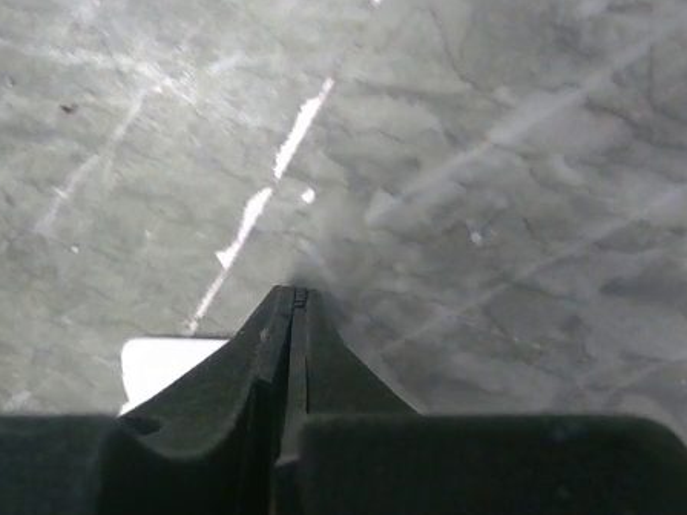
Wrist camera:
Of the surface at (608, 501) and the surface at (147, 198), the shallower in depth is the surface at (608, 501).
The surface at (192, 311) lies at roughly 15.9 cm from the camera.
The depth gap between the surface at (401, 103) and the farther surface at (120, 244) is 2.3 cm.
The surface at (401, 103) and the surface at (192, 311) sit about 7.1 cm from each other.
The picture puts the surface at (298, 48) at a depth of 12.9 cm.
From where the picture was taken, the surface at (627, 268) is about 14.0 cm away.
